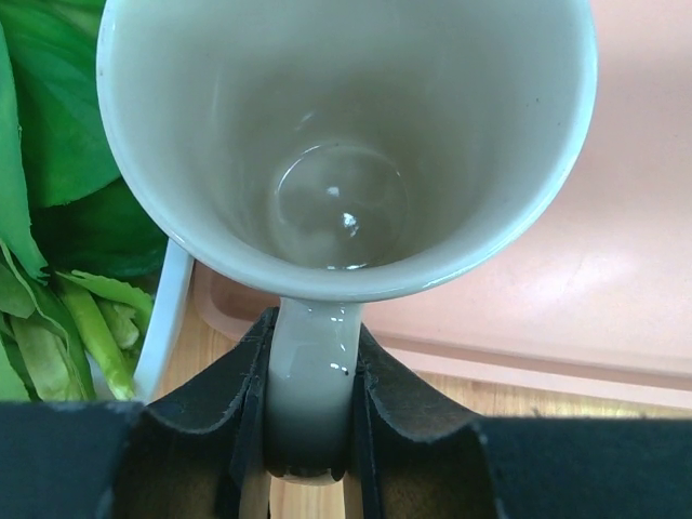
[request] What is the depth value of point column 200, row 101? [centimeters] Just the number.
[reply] 12.5
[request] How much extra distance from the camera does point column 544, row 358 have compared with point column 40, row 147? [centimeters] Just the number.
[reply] 7.5
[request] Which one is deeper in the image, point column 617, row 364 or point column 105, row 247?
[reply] point column 617, row 364
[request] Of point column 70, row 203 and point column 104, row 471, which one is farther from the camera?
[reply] point column 70, row 203
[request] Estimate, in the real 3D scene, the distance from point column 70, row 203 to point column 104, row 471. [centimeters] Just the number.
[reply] 16.1
